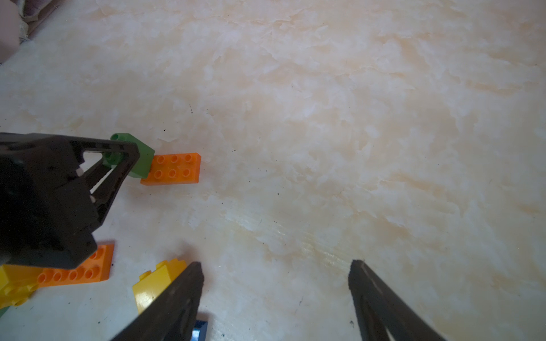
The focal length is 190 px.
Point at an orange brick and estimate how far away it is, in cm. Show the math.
Pixel: (175, 168)
Opposite edges: (150, 170), (199, 167)
Span in the image = √((199 − 150)² + (170 − 167)²) = 49 px
Physical span ≈ 5.5 cm
Distance from the camera = focal length × physical span / span in the image = 190 × 5.5 / 49 = 21.3 cm
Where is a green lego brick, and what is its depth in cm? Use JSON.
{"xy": [111, 158], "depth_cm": 16.8}
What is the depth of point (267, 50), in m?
0.278
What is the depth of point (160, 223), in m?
0.208
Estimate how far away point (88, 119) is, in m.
0.262
